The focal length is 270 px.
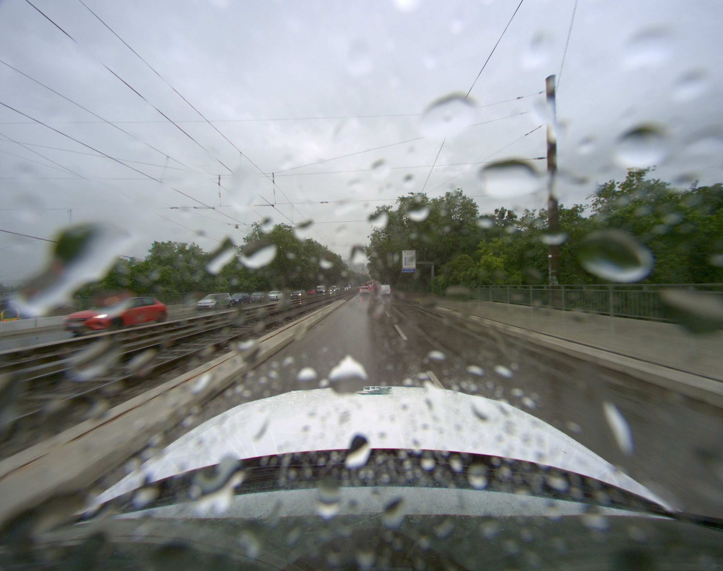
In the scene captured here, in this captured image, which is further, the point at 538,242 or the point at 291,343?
the point at 538,242

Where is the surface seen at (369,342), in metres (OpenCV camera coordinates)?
(0.09, 1.56, 7.27)

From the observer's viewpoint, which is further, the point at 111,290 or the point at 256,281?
the point at 256,281

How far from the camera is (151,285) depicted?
3188 cm

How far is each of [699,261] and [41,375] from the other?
45.3 m

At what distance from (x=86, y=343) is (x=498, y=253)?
96.6ft

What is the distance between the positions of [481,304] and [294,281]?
60.4 m

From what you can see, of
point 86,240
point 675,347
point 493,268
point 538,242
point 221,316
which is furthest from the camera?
point 86,240

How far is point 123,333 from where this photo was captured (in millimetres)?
9047

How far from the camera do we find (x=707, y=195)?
25.6m

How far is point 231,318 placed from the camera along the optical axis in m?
13.2

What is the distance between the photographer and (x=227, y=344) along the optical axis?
270 inches

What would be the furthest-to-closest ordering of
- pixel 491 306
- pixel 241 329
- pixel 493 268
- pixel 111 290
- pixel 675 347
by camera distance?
pixel 111 290 > pixel 493 268 > pixel 491 306 > pixel 241 329 > pixel 675 347

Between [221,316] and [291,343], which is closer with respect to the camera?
[291,343]

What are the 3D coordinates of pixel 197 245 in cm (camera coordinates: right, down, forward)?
(-4863, -1088, 7763)

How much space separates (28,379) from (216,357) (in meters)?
2.76

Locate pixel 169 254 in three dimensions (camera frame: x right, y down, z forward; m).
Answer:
(-50.34, -7.29, 69.10)

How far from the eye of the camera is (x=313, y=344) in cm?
706

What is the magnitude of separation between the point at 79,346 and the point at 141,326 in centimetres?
408

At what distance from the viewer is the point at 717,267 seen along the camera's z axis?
2177cm

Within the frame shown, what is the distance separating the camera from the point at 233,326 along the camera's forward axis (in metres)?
10.2

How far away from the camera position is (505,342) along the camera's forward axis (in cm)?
705

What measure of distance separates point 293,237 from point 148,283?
3122 cm
